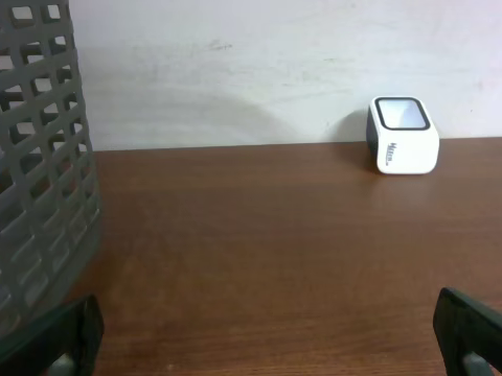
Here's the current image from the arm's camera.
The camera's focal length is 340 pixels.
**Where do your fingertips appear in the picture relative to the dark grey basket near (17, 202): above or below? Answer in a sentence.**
In the picture, the fingertips are below the dark grey basket near (17, 202).

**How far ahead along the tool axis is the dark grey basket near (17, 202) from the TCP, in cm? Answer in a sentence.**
Moving straight along its axis, the tool tip reaches the level of the dark grey basket near (17, 202) after 13.1 cm.

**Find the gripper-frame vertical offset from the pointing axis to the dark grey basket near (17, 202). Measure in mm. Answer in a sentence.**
In the gripper's own frame, the vertical correction needed to align with the dark grey basket near (17, 202) is 37 mm down.

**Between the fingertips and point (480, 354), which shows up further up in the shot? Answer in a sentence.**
In the shot, the fingertips appear further up.

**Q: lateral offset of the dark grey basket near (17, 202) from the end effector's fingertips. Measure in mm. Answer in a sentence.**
Taken left-right from the claw, the dark grey basket near (17, 202) is located 174 mm to the left.

